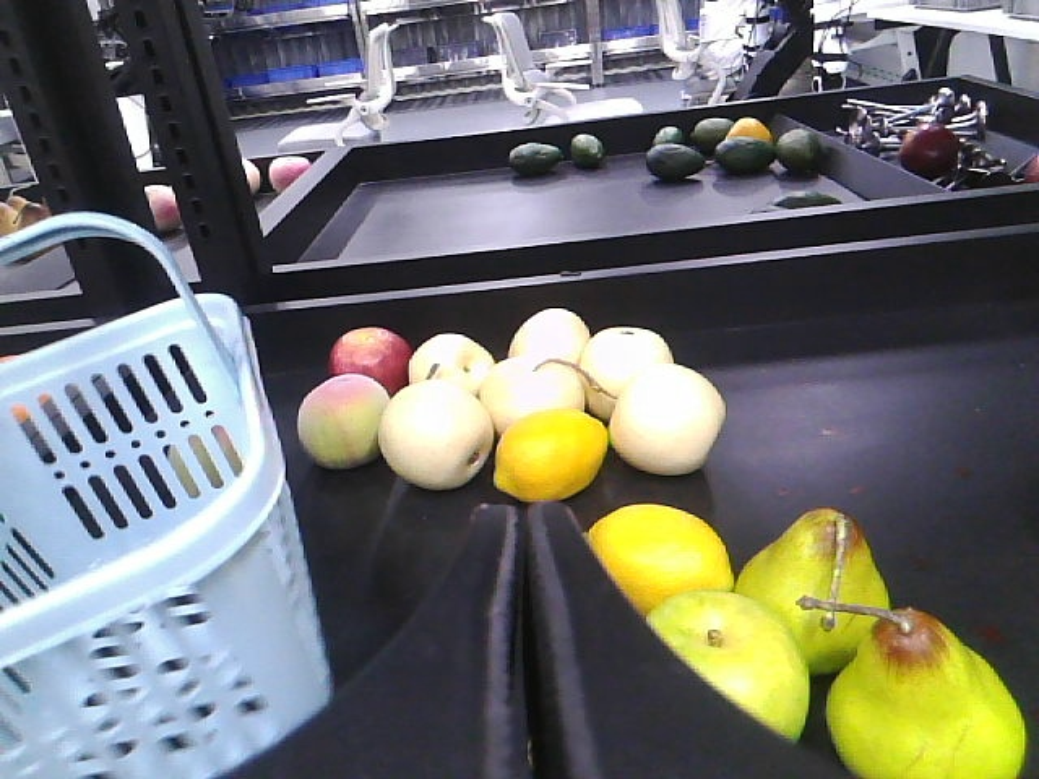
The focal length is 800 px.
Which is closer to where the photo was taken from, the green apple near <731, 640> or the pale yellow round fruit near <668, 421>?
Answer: the green apple
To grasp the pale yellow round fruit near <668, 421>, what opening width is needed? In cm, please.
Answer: ~7.4 cm
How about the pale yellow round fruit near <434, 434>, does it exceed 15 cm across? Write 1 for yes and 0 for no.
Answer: 0
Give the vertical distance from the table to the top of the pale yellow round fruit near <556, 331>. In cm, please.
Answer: ~7.0 cm
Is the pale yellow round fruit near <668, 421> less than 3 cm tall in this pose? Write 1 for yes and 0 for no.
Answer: 0
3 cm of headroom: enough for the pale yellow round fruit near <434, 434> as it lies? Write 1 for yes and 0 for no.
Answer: 0
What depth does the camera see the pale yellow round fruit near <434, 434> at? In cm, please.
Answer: ~58.1 cm
